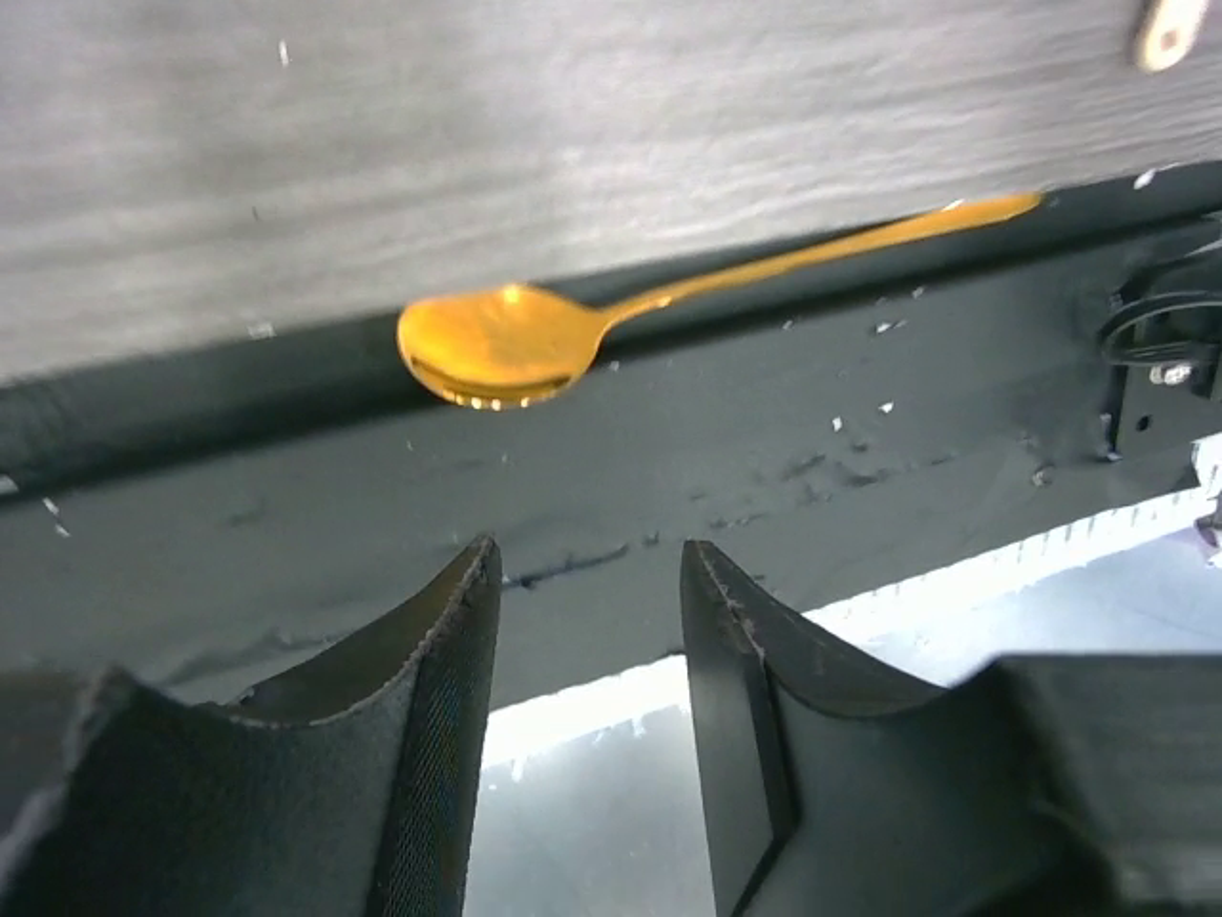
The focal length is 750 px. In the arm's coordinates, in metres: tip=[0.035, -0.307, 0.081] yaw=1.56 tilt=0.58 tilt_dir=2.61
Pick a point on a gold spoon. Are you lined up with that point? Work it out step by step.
Gold spoon: pixel (510, 344)
Where the gripper would land: (522, 440)
Offset right in the picture ≈ -0.002 m
Offset up in the picture ≈ 0.028 m
Picture right, in the arm's axes = (cos(yaw), sin(yaw)) = (cos(1.56), sin(1.56)) = (0.011, 1.000)
Picture up, in the arm's axes = (-sin(yaw), cos(yaw)) = (-1.000, 0.011)
Move = offset right × picture right + offset up × picture up = -0.002 × (0.011, 1.000) + 0.028 × (-1.000, 0.011) = (-0.028, -0.002) m
Goal = tip + move = (0.035, -0.307) + (-0.028, -0.002) = (0.007, -0.309) m
Length of the move = √((-0.028)² + (-0.002)²) = 0.028 m
Lined up (within 0.02 m)? 0.028 ≥ 0.02, so no
